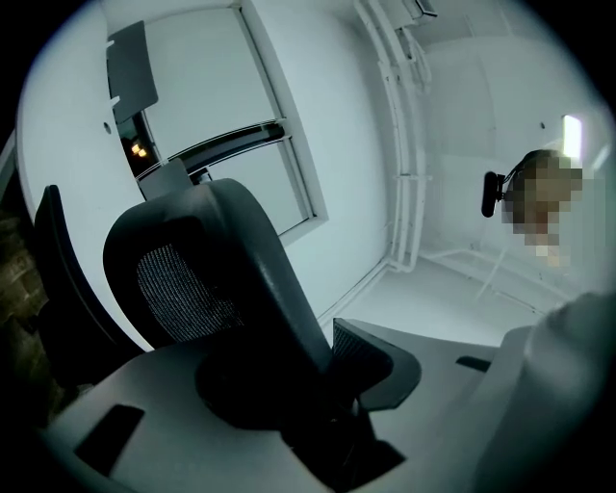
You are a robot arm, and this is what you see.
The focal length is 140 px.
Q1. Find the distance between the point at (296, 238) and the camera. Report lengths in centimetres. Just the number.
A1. 109

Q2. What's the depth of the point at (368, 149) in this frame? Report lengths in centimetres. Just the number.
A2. 120

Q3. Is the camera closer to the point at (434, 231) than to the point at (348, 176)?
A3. No

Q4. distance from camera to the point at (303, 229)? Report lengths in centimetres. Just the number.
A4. 116

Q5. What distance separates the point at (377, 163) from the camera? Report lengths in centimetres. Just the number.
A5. 134

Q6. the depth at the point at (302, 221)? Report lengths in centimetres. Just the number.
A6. 127

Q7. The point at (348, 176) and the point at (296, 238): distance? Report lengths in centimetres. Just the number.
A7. 71

